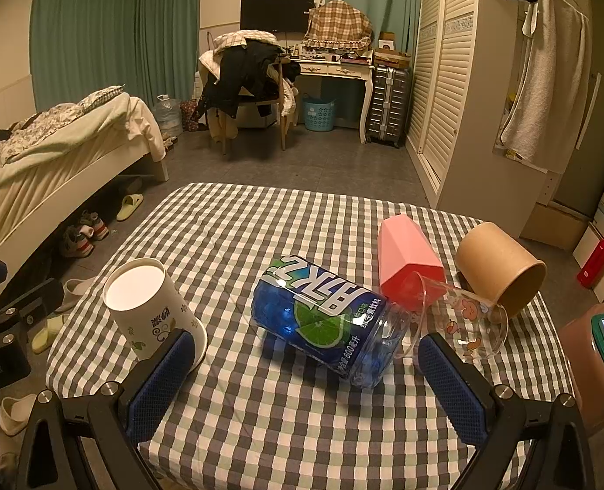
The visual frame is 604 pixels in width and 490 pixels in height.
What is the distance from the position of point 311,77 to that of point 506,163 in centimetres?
199.9

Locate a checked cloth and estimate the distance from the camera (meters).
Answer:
[242,233], 0.332 meters

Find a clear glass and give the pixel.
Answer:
[461, 324]

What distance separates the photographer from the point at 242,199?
0.396m

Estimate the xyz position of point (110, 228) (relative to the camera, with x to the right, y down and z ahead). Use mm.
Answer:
(-1024, -99, 1168)

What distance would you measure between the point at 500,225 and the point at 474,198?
0.895 ft

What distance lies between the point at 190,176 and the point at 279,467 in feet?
5.746

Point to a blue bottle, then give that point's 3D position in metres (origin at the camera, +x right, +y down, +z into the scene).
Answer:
(321, 311), at (0.013, 0.043, 0.170)

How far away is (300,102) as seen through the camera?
2397 millimetres

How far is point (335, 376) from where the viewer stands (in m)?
0.192

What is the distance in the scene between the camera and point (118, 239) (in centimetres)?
109.9

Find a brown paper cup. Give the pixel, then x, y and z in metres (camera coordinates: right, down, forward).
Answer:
[500,267], at (0.189, 0.020, 0.205)

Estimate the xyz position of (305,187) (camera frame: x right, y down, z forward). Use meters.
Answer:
(0.020, -0.327, 1.509)

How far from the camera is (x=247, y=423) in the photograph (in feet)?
0.525

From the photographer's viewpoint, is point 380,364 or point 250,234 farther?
point 250,234

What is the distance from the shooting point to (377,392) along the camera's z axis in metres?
0.181

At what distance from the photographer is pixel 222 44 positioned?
48.36 inches

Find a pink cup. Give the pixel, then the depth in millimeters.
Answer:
[408,254], 223 millimeters

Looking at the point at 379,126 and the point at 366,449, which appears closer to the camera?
the point at 366,449

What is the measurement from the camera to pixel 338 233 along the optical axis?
0.338m

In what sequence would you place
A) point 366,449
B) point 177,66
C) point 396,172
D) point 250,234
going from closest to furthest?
point 366,449 < point 250,234 < point 396,172 < point 177,66

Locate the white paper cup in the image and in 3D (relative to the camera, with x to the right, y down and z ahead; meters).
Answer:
(151,307), at (-0.097, 0.039, 0.150)

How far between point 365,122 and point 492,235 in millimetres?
2197
